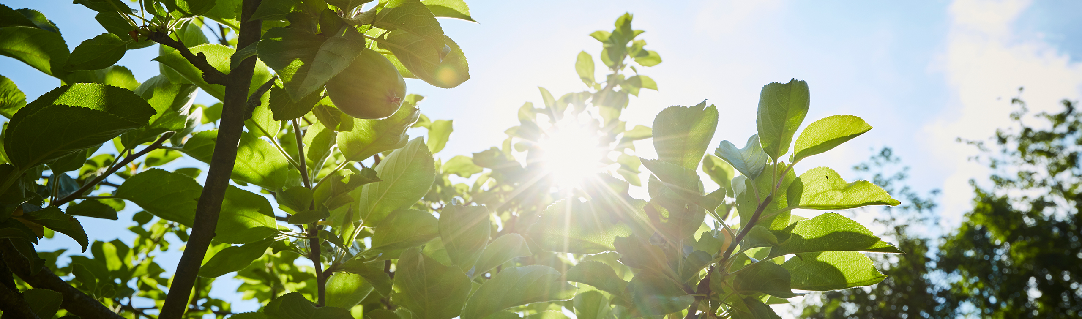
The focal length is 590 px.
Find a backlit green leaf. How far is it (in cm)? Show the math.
Location: (831, 237)
Opposite edges: (771, 250), (901, 252)
Apparent span = √((901 − 771)² + (252 − 250)²) = 130 px
Physical span ≈ 7.4 cm
Distance from the camera = focal length × physical span ÷ apparent span = 590 × 7.4 ÷ 130 = 33.6 cm
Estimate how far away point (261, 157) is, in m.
0.391
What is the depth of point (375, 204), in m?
0.388
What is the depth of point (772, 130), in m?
0.332
